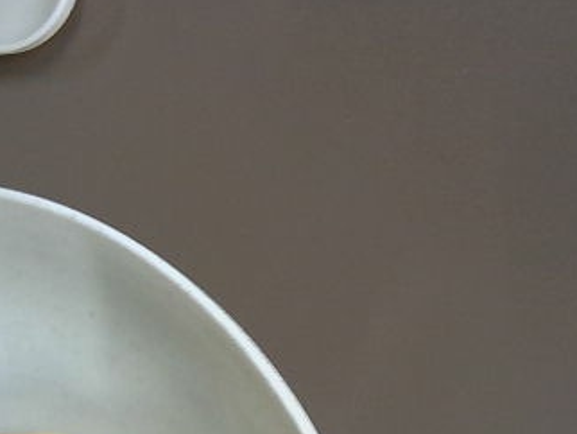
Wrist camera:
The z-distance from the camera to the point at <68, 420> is 19.4 cm.
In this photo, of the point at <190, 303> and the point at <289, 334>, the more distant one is the point at <289, 334>.
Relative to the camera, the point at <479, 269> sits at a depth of 30.2 cm.
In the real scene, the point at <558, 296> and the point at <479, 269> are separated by 2.9 cm, point to point.
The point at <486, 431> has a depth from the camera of 30.0 cm.
